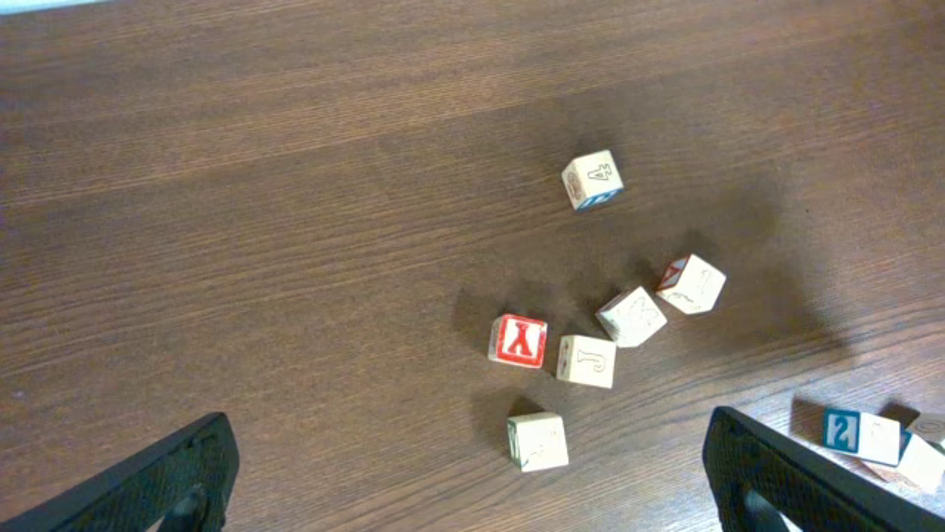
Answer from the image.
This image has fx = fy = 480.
[request] Picture a shutter sliding down over the image from the top. Which gets covered first: the red-faced cube near (x=520, y=333) or the blue-marked cube near (x=588, y=176)?
1. the red-faced cube
2. the blue-marked cube
[reply] 2
[request] Relative to the blue-marked cube near (x=588, y=176), is a leftward gripper move in the camera view a move toward or away from it?
1. away from
2. toward
[reply] 1
